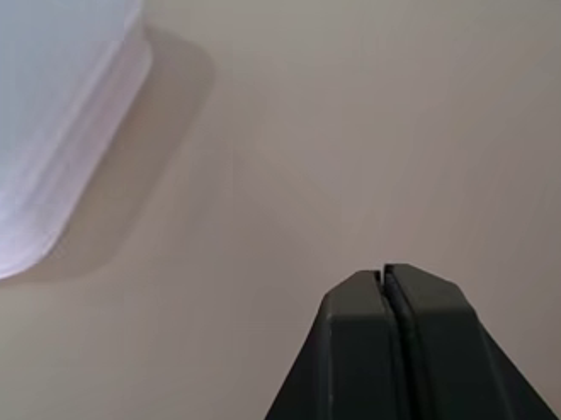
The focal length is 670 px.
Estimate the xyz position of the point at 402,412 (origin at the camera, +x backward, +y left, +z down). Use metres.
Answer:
(-0.064, -0.012, 0.020)

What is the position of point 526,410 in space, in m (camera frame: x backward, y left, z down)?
(-0.062, -0.024, 0.019)

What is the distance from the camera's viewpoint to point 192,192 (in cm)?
15.2

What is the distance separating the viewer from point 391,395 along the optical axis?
65 mm

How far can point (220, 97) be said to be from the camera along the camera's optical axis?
168mm

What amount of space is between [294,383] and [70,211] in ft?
0.275

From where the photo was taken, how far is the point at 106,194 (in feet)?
0.490

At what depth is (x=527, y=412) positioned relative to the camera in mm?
62

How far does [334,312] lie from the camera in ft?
0.250

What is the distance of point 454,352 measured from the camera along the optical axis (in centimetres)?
6.6

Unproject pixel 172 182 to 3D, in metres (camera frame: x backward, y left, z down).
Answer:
(-0.153, 0.024, -0.006)

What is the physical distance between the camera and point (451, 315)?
0.232 feet

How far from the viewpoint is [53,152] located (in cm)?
12.5
